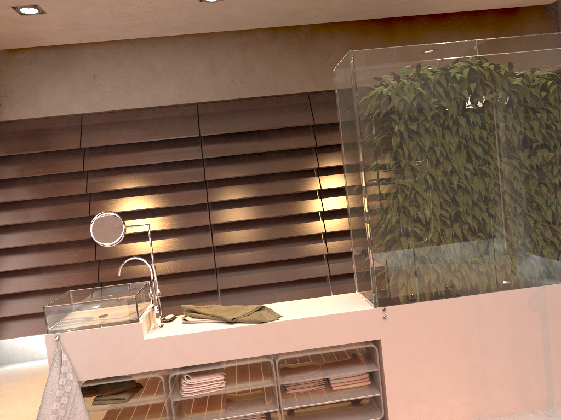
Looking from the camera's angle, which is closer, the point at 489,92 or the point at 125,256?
the point at 489,92

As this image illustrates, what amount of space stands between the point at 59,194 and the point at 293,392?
106 inches

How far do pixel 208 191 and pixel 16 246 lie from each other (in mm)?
1639

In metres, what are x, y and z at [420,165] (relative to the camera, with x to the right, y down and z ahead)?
(0.65, -0.21, 2.27)

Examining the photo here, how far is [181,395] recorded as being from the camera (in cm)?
225

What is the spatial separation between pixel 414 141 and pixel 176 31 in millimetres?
2351

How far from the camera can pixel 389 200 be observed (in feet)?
7.43

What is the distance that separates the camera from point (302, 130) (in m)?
4.25

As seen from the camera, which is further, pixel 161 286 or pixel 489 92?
pixel 161 286

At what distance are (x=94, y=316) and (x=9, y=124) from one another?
2688 mm

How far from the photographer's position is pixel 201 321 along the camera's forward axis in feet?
7.75

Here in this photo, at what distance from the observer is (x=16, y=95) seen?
4024 millimetres

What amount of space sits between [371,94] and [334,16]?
190 centimetres

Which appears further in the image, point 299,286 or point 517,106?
point 299,286

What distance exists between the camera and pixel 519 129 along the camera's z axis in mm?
2305

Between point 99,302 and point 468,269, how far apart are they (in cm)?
172

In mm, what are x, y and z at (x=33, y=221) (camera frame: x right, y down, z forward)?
(-2041, 93, 4009)

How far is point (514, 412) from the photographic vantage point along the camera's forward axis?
7.80 feet

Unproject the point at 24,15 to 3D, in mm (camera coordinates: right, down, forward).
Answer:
(-1657, -1260, 3143)

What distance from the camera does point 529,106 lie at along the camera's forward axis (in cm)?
230

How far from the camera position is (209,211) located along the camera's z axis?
14.1ft
